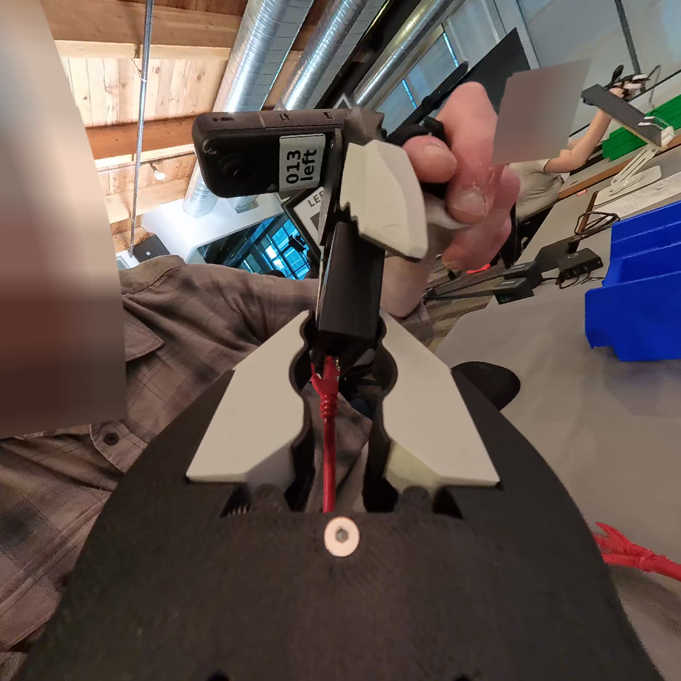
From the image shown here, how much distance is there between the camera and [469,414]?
0.078 meters

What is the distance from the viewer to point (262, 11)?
223.5 cm

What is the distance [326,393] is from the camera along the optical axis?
0.135m

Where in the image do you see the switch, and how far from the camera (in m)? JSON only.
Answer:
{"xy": [350, 280], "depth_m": 0.119}

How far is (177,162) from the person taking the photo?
13.411 feet

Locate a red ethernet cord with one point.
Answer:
[329,442]

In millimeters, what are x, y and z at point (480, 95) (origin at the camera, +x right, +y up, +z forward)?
(71, 124, 144)

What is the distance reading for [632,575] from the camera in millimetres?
182

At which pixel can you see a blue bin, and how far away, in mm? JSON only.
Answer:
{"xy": [644, 294], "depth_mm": 271}

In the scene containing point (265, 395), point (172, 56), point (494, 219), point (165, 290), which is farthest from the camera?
point (172, 56)

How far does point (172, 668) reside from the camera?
3.7cm

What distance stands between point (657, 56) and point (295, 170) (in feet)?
17.087

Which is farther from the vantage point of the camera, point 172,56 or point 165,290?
point 172,56

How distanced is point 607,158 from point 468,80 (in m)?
2.244

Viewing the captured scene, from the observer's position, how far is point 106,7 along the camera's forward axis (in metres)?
2.076

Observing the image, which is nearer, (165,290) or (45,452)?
(45,452)

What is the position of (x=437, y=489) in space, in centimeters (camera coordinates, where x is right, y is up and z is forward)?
(2.1, -3.3, 6.3)

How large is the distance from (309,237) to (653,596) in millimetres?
826

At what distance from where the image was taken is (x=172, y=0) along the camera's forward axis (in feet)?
7.714

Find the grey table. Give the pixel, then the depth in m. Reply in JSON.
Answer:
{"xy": [552, 405], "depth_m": 0.328}

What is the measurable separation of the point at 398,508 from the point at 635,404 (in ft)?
1.155
